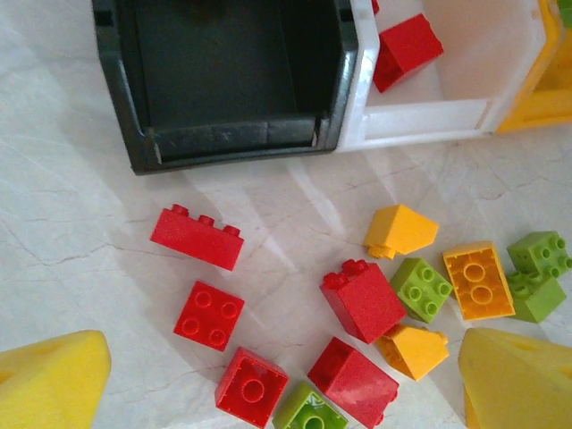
A point one quarter of the way from the yellow brick at x=399, y=231 toward the small red studded plastic brick at x=211, y=312 lies on which side of the yellow brick at x=399, y=231, right or left?
Left
Between the claim that the small red studded plastic brick at x=211, y=312 is further left than the yellow brick at x=399, y=231 and the claim that the yellow brick at x=399, y=231 is further left than the small red studded plastic brick at x=211, y=312, which is mistaken, the first claim or the second claim?
The second claim
